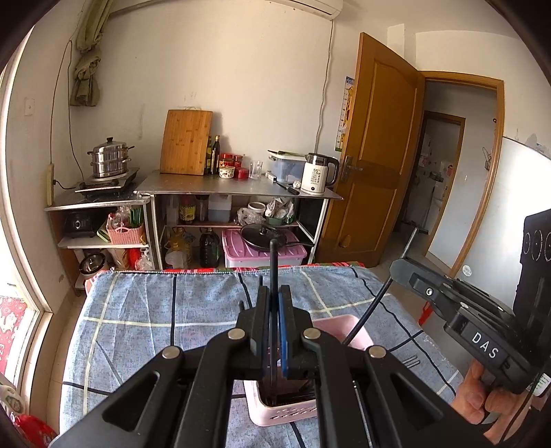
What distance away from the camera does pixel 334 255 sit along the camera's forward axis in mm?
1664

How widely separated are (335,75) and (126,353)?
1935 millimetres

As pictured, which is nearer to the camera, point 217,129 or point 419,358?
point 419,358

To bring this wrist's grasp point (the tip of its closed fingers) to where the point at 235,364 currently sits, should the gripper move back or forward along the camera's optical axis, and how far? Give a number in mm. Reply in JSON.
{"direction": "back", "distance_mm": 64}

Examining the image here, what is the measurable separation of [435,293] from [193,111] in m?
1.458

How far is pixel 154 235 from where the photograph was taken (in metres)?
1.030

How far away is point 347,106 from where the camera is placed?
1.400 meters

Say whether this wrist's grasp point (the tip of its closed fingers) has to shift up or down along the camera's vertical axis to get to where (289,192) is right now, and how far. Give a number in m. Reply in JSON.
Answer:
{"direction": "up", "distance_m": 0.290}

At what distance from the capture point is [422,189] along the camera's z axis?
2927mm

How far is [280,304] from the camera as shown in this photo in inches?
4.03

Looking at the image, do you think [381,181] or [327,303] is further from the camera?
[381,181]

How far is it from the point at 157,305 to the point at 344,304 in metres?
0.419

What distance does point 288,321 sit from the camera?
0.290 ft

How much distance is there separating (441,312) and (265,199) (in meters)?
1.535

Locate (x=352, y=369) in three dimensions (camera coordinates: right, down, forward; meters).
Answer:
(0.030, 0.050, 0.065)

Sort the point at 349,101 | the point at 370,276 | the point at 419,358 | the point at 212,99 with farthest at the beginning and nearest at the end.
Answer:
1. the point at 349,101
2. the point at 212,99
3. the point at 370,276
4. the point at 419,358

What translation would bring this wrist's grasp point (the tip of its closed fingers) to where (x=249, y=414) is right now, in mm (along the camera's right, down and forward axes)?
(-33, 221, 94)

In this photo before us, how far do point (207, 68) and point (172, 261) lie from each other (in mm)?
1332

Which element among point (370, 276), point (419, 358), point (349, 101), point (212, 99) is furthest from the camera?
point (349, 101)

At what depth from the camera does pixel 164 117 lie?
3.625ft

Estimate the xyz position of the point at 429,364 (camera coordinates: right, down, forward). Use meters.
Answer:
(0.337, 0.274, 0.297)

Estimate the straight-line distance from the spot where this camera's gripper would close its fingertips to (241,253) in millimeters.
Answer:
1181

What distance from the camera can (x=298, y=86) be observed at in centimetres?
125.2

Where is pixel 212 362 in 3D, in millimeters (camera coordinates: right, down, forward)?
(-20, 43, 61)

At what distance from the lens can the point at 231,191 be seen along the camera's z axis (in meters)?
1.087

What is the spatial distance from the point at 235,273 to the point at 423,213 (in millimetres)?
3967

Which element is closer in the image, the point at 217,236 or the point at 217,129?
the point at 217,129
